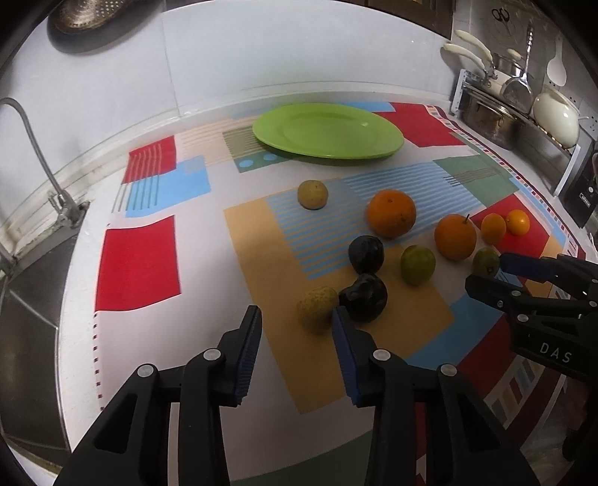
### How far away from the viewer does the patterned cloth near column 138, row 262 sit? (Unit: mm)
167 millimetres.

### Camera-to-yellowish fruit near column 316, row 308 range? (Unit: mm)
124 millimetres.

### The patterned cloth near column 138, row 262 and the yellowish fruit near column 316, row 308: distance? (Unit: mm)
157 millimetres.

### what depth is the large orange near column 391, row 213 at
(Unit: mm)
160 millimetres.

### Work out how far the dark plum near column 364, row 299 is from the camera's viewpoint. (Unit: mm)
128 millimetres.

